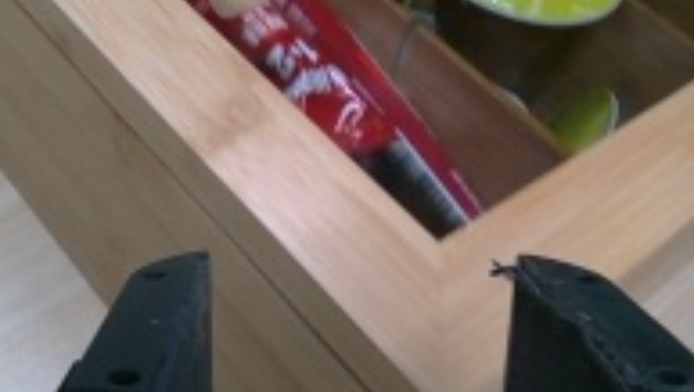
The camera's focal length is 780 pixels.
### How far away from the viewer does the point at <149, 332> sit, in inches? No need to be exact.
That's 3 in.

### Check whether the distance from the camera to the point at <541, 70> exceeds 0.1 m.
Yes.

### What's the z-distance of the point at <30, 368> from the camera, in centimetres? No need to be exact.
Estimated at 19 cm.

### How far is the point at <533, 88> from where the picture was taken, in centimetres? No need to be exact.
Around 23 cm.

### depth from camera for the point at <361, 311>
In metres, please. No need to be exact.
0.13 m.

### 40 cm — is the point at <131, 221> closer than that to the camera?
Yes.

